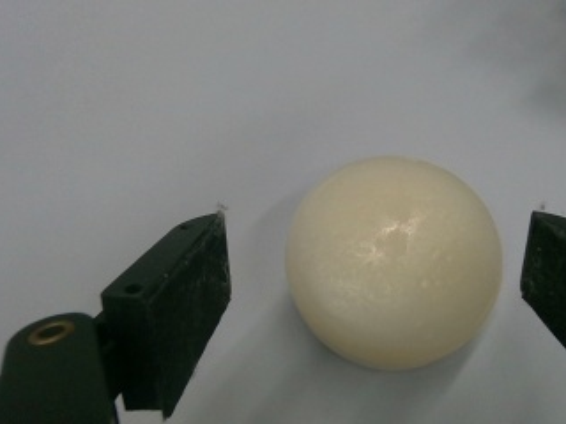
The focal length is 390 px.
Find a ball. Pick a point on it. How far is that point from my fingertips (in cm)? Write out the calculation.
Where the fingertips would meet: pixel (368, 237), depth ≈ 11.4 cm
Ball: pixel (393, 262), depth ≈ 10.8 cm
Ahead = object depth − fingertip depth = 10.8 − 11.4 = -0.6 cm
Right of the fingertips ≈ 0.6 cm
Down from the fingertips ≈ 0.7 cm
Total distance = √(ahead² + right² + down²) = √((-0.6)² + 0.6² + 0.7²) = 1.1 cm
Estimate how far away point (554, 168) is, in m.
0.170
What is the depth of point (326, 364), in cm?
12.7
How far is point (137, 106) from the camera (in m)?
0.186
